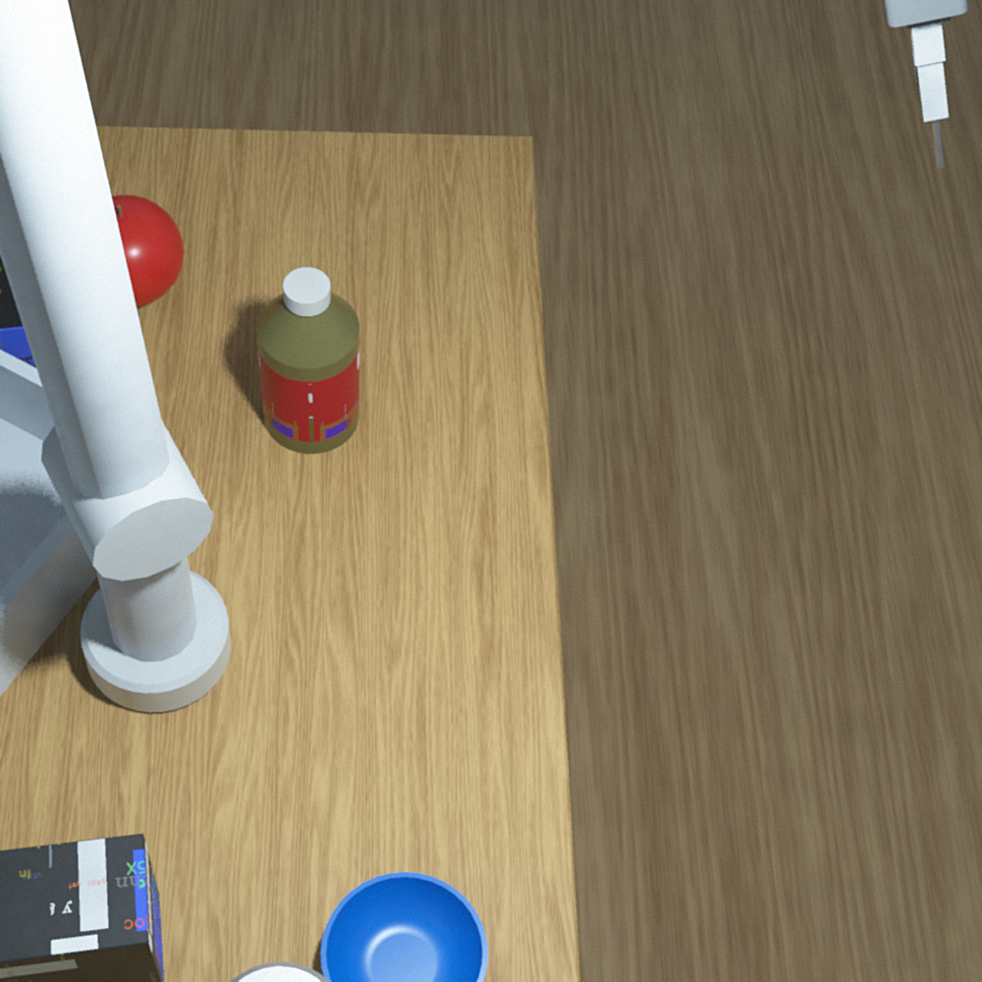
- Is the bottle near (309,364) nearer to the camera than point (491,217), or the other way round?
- the bottle near (309,364)
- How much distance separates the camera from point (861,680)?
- about 6.1 feet
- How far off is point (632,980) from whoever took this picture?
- about 5.4 feet
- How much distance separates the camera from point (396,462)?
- about 4.1 feet
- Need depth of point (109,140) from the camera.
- about 4.5 feet
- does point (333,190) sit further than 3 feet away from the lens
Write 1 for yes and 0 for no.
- 1
